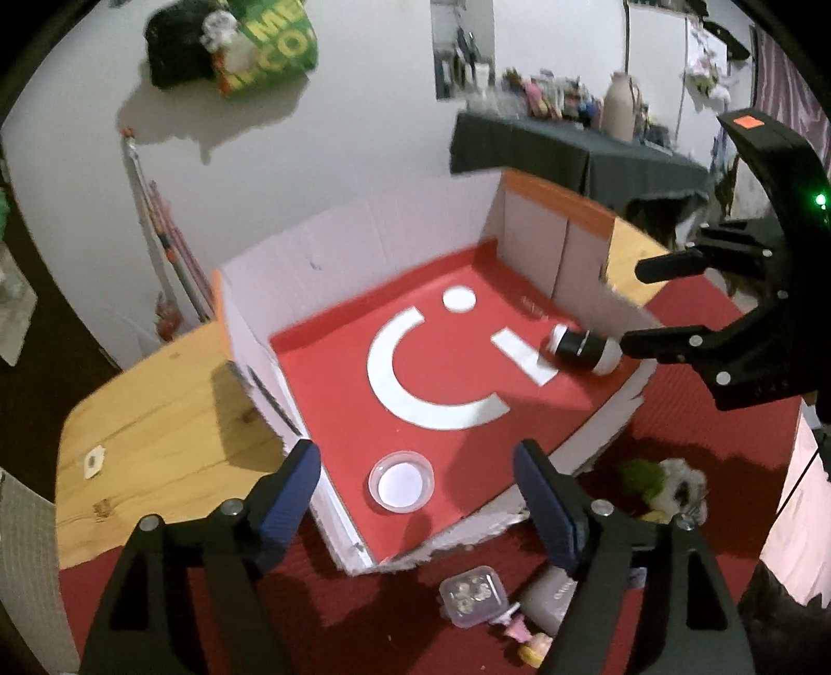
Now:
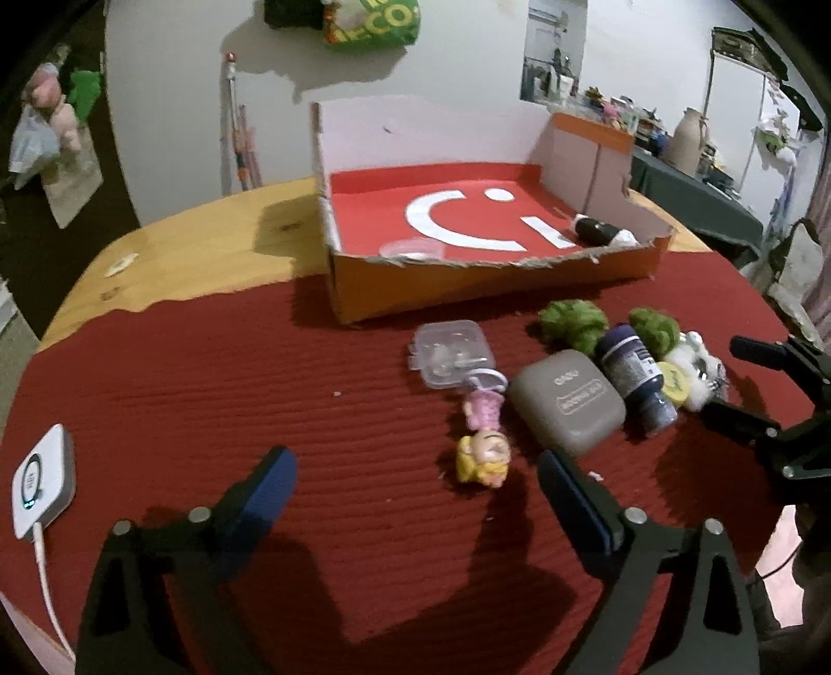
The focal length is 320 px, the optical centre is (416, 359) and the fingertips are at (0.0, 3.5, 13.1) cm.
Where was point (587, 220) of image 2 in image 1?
[568, 339]
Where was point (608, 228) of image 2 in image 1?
[593, 343]
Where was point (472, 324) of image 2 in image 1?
[485, 569]
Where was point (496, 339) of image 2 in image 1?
[503, 566]
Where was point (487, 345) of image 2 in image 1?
[499, 579]
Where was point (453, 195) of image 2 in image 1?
[411, 320]
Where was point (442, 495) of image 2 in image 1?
out of view
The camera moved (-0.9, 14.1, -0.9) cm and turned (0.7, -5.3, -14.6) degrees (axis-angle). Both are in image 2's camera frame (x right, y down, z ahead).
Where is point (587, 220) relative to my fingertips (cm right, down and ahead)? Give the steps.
In image 1: (568, 339)
Lens distortion: too large to triangulate
Estimated depth ≈ 22.9 cm
Right of the camera ≈ 14.8 cm
Down from the camera ≈ -12.0 cm
Offset = (right, down, depth) - fingertips = (14.8, -12.0, 22.9) - (0.0, 3.5, 13.1) = (14.8, -15.5, 9.8) cm
Between the fingers? no
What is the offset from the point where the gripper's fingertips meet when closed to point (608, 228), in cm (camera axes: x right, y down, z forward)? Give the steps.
In image 1: (593, 343)
Lens distortion: too large to triangulate
Estimated depth ≈ 21.8 cm
Right of the camera ≈ 16.3 cm
Down from the camera ≈ -11.0 cm
Offset = (right, down, depth) - fingertips = (16.3, -11.0, 21.8) - (0.0, 3.5, 13.1) = (16.3, -14.5, 8.7) cm
Between the fingers? no
